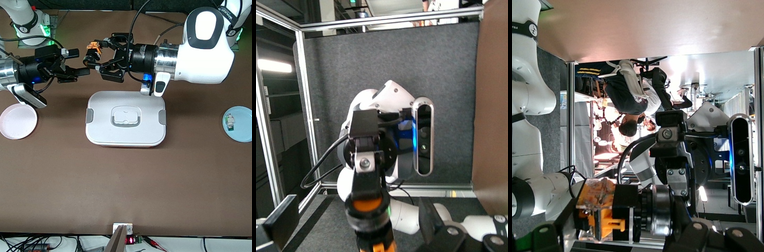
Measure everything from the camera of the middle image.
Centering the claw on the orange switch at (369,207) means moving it 6 mm to the right and 10 mm down.
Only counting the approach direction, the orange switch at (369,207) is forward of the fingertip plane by 8 mm.
